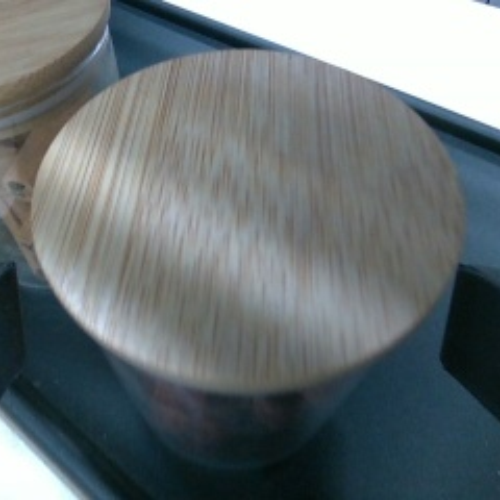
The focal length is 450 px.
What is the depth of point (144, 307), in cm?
6.2
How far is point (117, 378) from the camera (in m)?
0.145
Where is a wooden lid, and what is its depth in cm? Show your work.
Position in the image: (248, 207)
Edges: (34, 221), (463, 221)
Span in pixels = 463 − 34 = 429 px
Actual span ≈ 6.5 cm
Depth = focal length × actual span ÷ span in pixels = 450 × 6.5 ÷ 429 = 6.8 cm
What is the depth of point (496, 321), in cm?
7.9
